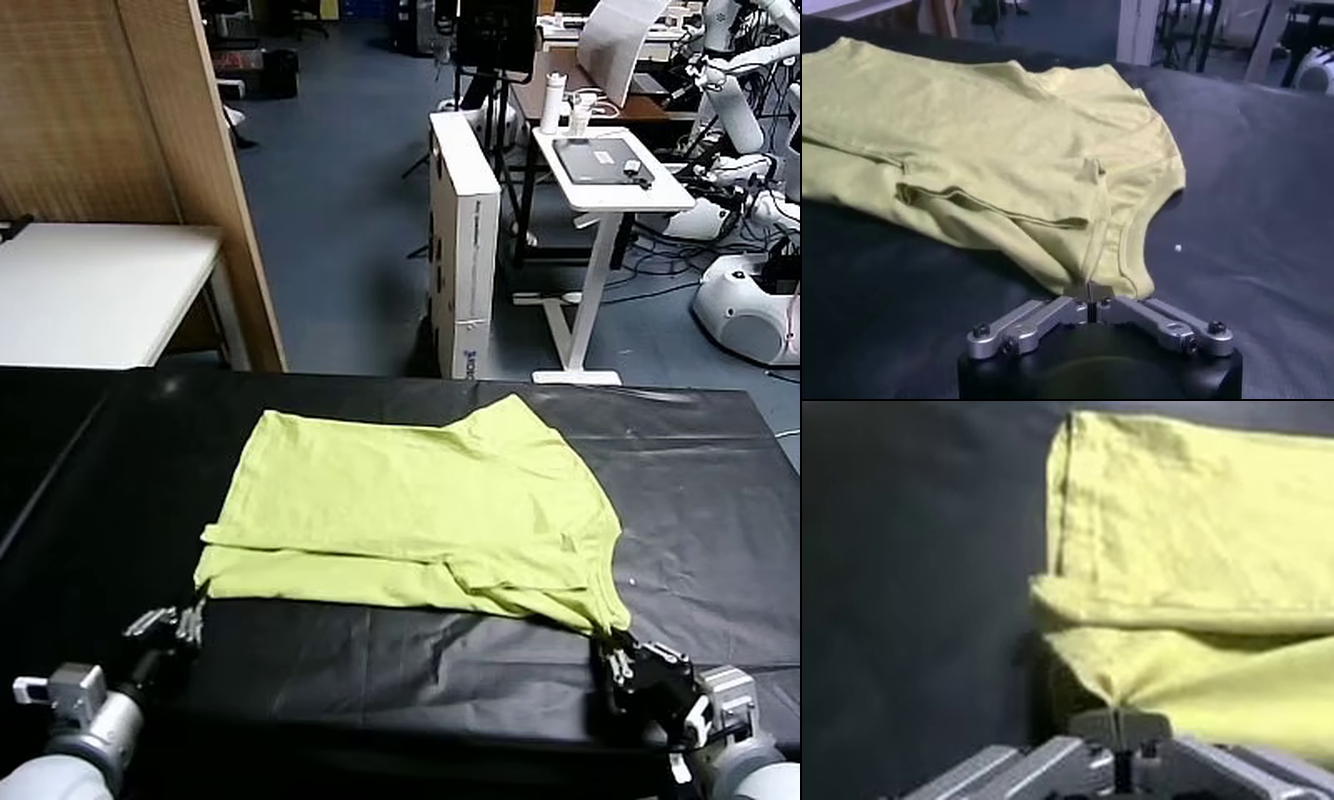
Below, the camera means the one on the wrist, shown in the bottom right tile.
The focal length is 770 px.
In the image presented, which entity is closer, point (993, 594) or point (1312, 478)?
point (993, 594)

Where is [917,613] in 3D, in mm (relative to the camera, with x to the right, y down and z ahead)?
(-61, 5, 311)

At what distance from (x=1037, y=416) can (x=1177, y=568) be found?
0.224 m

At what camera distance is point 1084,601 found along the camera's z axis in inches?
11.42

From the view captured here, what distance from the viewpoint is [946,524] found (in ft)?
1.242

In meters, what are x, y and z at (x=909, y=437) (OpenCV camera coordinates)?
(-0.100, -0.104, 0.480)

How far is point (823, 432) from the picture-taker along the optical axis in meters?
0.481

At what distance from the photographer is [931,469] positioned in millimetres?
438

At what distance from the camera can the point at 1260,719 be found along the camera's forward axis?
0.832ft

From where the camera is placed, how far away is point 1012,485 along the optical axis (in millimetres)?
423

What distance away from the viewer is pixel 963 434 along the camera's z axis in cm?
48.8

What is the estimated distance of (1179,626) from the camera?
0.937 ft

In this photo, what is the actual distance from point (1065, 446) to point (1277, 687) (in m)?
0.247

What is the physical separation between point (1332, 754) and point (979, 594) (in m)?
0.155

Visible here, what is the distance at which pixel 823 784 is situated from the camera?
0.759 ft

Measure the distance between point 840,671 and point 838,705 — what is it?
0.063 ft

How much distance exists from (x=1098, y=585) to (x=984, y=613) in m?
0.050

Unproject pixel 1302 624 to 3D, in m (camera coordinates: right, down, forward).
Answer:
(0.089, 0.009, 0.288)

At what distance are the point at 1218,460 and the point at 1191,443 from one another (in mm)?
21

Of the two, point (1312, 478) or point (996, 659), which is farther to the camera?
point (1312, 478)

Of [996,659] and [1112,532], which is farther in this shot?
[1112,532]
